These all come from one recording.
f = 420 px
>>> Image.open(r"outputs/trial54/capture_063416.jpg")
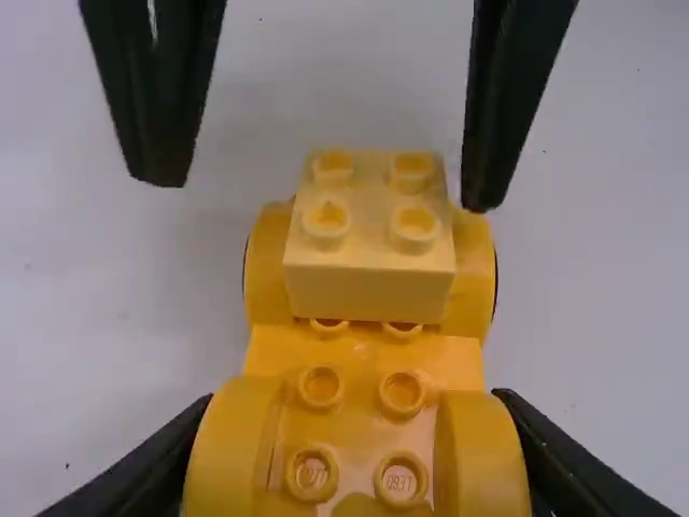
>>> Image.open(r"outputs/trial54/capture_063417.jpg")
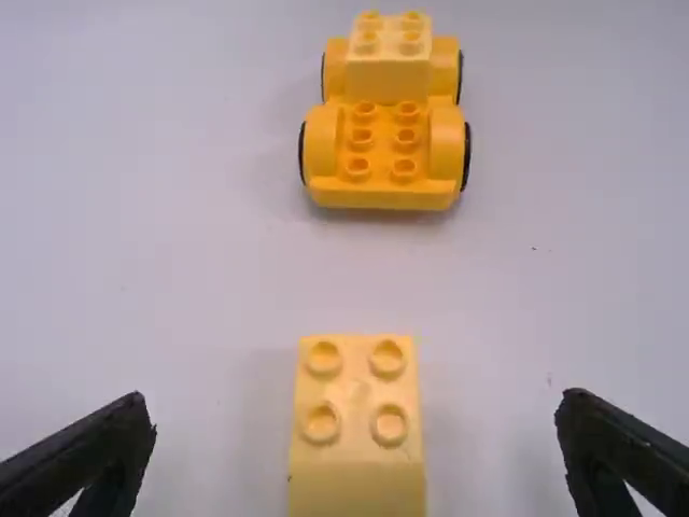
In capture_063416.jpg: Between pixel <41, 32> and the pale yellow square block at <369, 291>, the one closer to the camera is the pale yellow square block at <369, 291>.
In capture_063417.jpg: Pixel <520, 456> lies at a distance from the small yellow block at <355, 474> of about 50 millimeters.
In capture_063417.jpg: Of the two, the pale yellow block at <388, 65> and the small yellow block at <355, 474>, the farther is the pale yellow block.
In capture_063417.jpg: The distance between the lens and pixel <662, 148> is 177 millimeters.
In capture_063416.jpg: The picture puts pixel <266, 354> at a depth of 89 millimeters.
